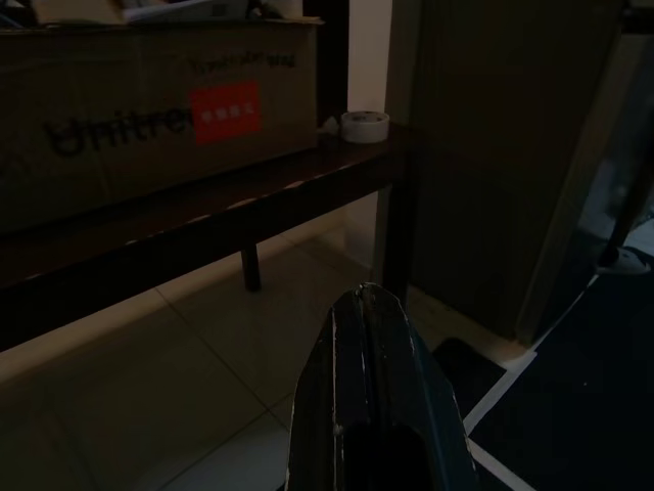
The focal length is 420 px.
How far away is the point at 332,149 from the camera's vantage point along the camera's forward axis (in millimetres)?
690

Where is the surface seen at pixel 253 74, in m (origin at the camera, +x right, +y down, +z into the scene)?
(-0.095, -0.215, 0.537)

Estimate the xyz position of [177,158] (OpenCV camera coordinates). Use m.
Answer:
(-0.189, -0.103, 0.521)

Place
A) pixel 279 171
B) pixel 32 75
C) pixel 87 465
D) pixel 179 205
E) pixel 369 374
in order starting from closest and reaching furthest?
pixel 369 374 < pixel 32 75 < pixel 179 205 < pixel 279 171 < pixel 87 465

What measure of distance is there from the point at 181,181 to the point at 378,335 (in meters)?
0.508

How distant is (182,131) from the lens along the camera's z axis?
50.9cm

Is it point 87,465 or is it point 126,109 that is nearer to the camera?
point 126,109

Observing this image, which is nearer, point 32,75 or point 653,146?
point 32,75

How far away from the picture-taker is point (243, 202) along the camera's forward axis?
517 millimetres

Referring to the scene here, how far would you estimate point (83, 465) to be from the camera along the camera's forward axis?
37.19 inches

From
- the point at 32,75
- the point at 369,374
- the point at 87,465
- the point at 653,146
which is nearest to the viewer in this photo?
the point at 369,374

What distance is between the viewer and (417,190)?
81.9 centimetres

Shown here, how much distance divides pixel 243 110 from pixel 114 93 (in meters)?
0.162

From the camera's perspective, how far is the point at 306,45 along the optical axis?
1.863ft

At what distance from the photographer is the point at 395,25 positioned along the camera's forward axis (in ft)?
3.359

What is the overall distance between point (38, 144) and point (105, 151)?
2.47 inches

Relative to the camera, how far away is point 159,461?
0.958 metres

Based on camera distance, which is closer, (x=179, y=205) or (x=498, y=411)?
(x=179, y=205)

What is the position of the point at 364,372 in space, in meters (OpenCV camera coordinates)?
(0.007, 0.024, 0.074)

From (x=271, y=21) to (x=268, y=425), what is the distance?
92.2cm

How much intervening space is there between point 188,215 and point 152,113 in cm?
12.4

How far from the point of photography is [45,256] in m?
0.403

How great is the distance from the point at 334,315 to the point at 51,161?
454 mm
